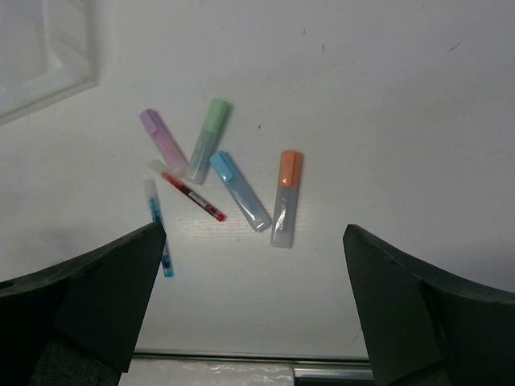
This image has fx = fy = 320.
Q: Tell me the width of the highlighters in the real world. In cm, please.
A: 2.7
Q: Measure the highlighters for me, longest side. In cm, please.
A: 11.9
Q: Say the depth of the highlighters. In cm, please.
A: 39.9
